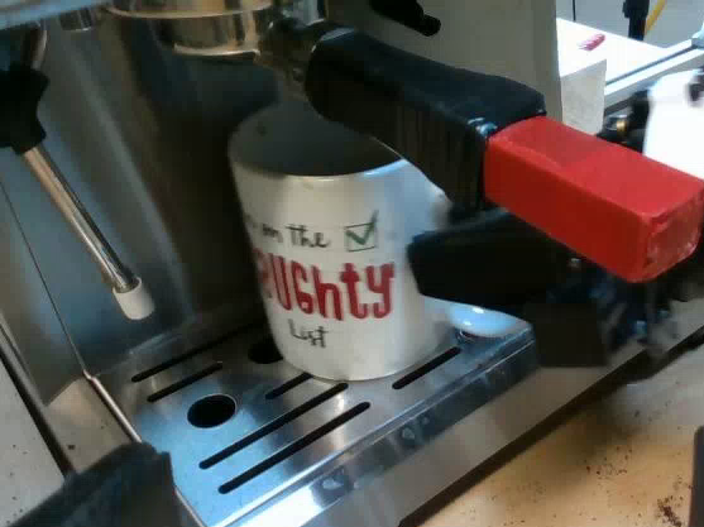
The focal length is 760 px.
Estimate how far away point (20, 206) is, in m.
0.279
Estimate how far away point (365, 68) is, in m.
0.198
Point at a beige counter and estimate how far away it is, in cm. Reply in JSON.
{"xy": [594, 506], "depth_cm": 32.5}
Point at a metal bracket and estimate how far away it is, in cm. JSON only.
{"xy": [683, 57], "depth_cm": 64.0}
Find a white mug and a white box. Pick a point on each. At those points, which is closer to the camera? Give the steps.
White mug: pixel (331, 272), depth ≈ 28.0 cm
White box: pixel (582, 76), depth ≈ 50.1 cm
Depths: 28.0 < 50.1
Answer: white mug
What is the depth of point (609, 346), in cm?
21.3
